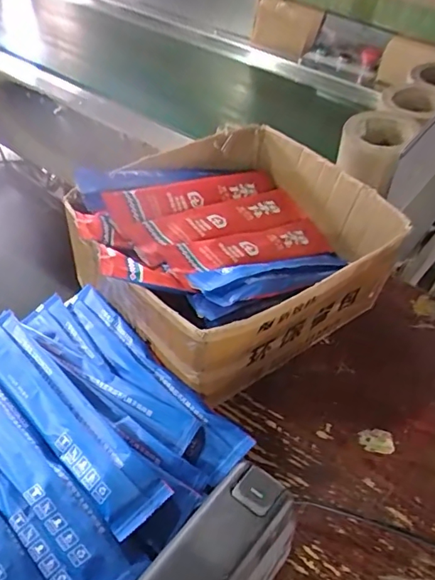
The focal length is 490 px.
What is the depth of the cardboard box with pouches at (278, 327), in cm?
60.6
